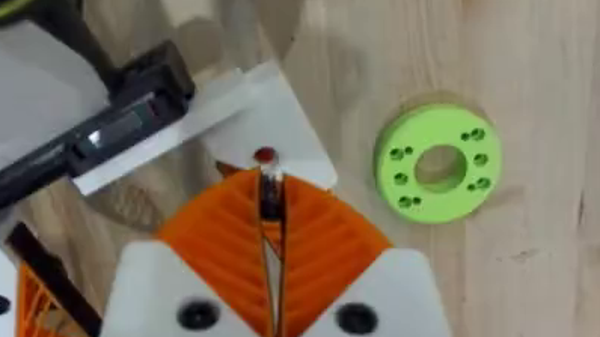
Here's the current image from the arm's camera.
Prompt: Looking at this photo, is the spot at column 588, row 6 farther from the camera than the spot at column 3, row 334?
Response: Yes

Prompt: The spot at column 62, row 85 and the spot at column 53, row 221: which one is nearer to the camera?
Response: spot at column 62, row 85

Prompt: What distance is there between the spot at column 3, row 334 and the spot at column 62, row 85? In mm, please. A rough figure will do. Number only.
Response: 133

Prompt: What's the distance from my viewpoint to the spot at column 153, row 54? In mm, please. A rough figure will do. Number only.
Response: 221

